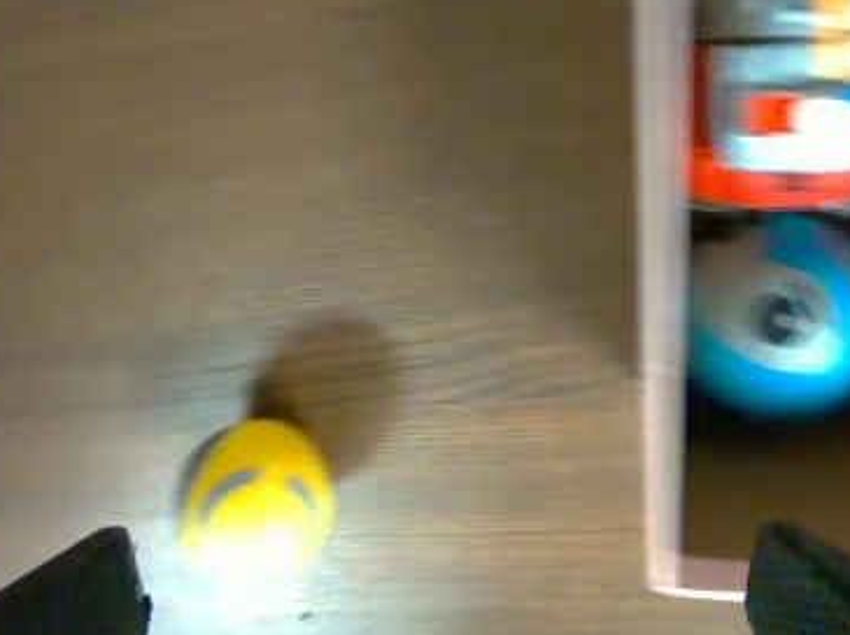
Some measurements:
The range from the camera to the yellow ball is 0.266 meters.
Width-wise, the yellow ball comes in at 0.055 meters.
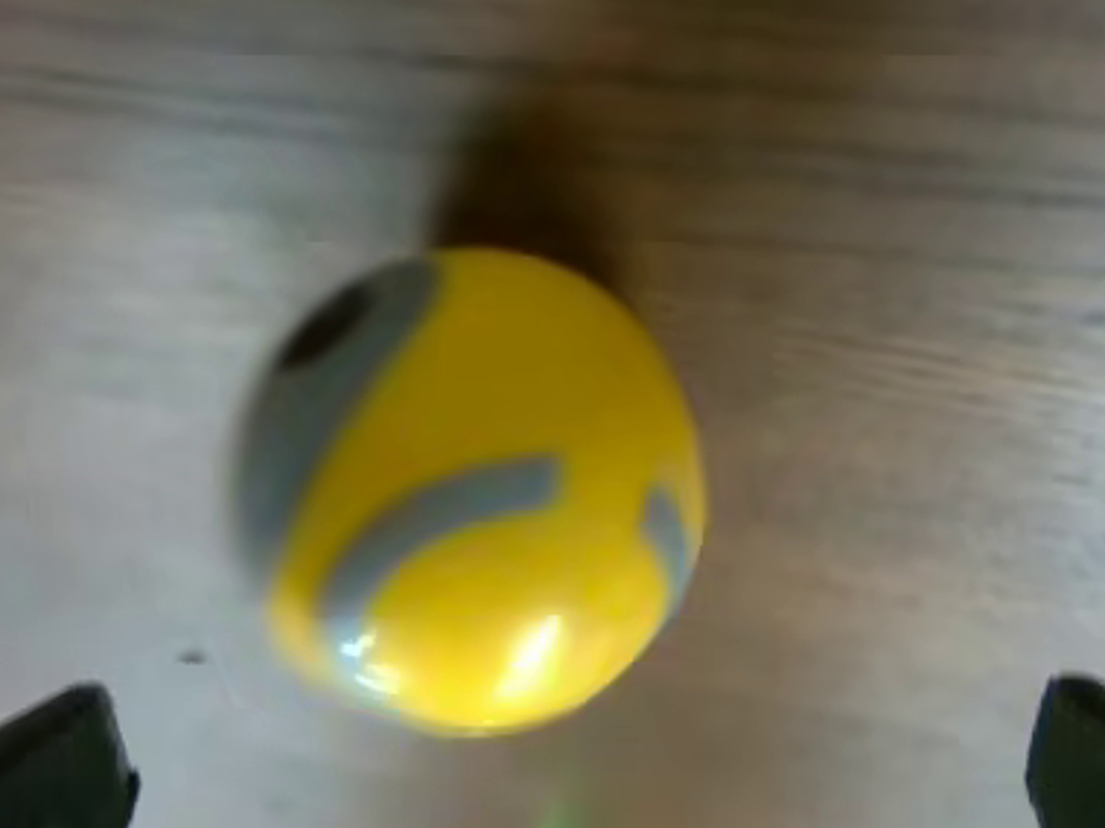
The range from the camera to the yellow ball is 0.096 meters.
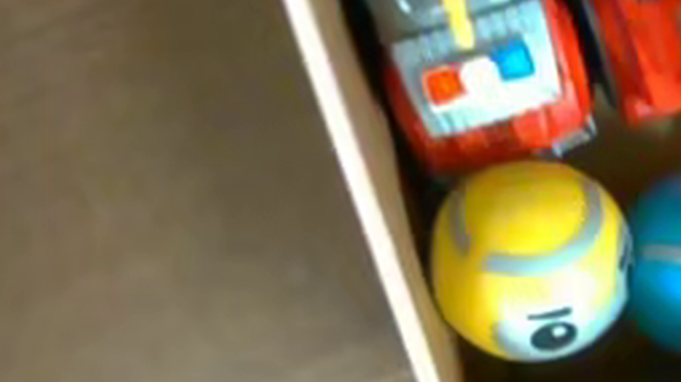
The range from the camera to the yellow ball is 0.231 meters.
